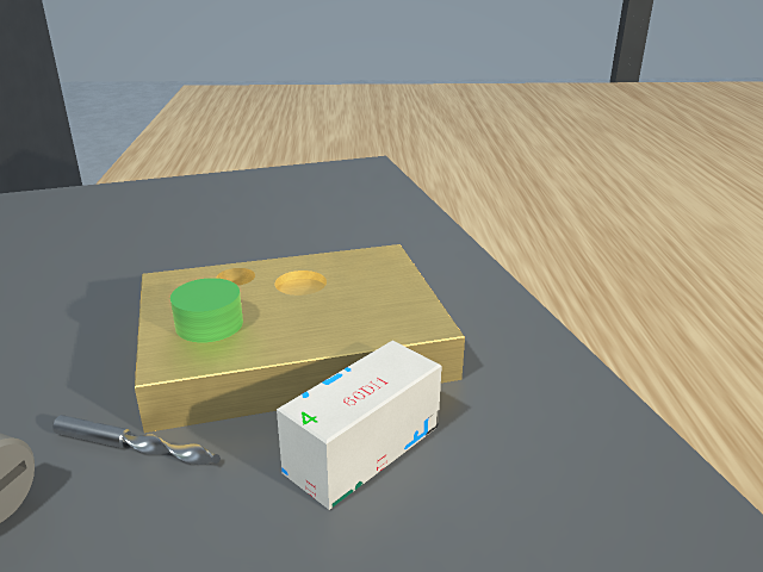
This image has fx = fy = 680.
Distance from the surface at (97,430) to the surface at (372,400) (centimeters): 10.9 cm
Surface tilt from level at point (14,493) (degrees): 90 deg
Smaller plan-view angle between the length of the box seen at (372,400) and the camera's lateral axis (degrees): 47 deg
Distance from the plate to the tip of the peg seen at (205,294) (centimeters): 1.5 cm
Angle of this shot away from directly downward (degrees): 61 deg
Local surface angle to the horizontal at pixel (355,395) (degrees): 0 deg
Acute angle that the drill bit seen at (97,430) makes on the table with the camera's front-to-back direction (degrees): 74 deg
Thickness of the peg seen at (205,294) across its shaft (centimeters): 2.9 cm
